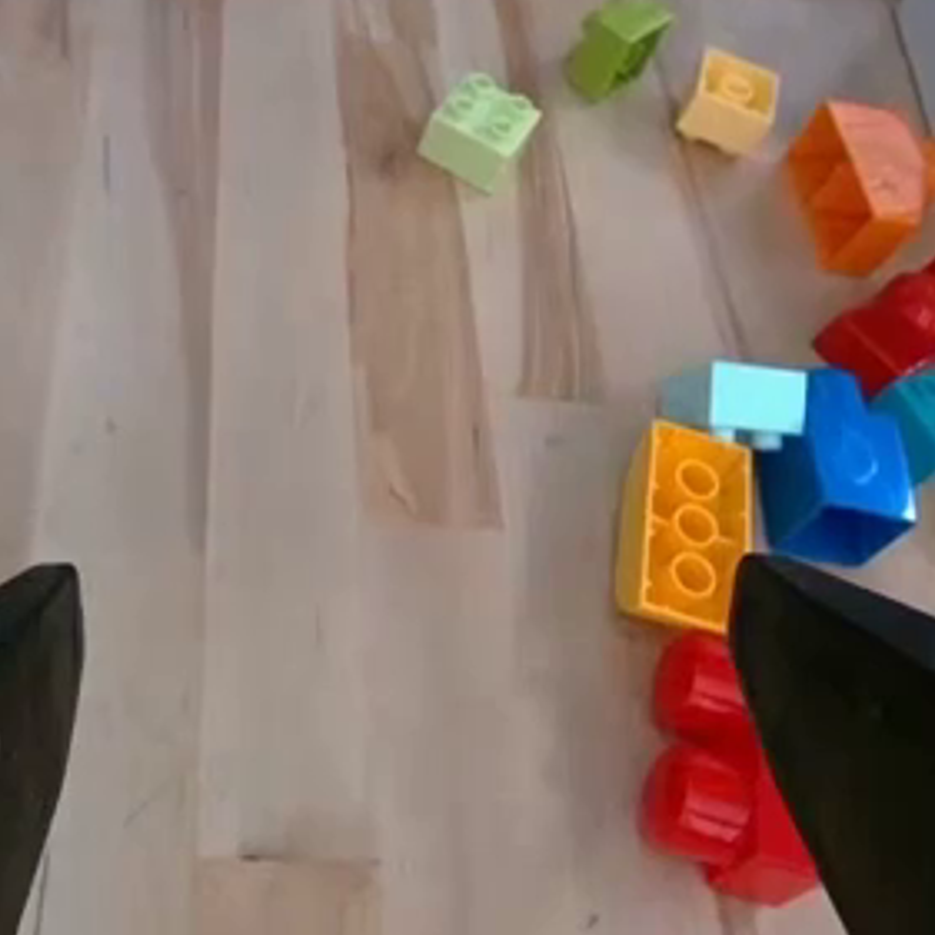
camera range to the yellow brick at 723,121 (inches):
17
